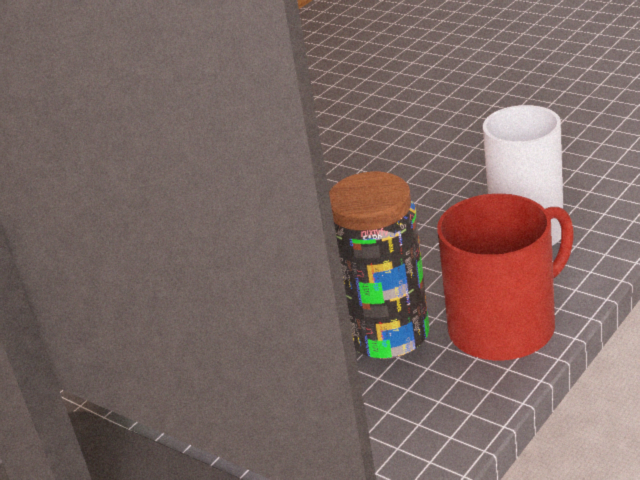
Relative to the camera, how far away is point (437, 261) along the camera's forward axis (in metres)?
1.029

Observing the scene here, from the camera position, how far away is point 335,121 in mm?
1271

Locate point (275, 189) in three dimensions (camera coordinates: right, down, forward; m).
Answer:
(-0.019, -0.022, 0.493)

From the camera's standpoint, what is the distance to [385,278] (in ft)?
2.878

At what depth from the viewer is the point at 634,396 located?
2131 millimetres

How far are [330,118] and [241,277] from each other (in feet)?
2.472

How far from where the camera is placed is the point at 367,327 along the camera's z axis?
2.976 feet

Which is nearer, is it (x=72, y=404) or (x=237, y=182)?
(x=237, y=182)

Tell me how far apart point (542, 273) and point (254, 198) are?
1.389ft

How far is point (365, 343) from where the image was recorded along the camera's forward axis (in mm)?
919

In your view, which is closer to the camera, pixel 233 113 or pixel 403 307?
pixel 233 113

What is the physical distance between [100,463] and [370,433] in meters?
0.203

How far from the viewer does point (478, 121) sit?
1.225 m

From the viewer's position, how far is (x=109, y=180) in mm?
563

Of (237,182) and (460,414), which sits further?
(460,414)

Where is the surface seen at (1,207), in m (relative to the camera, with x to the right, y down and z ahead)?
(-0.176, -0.018, 0.638)

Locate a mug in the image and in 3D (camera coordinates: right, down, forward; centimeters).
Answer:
(525,159), at (17.2, -6.8, 96.7)

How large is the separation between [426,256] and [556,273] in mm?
134
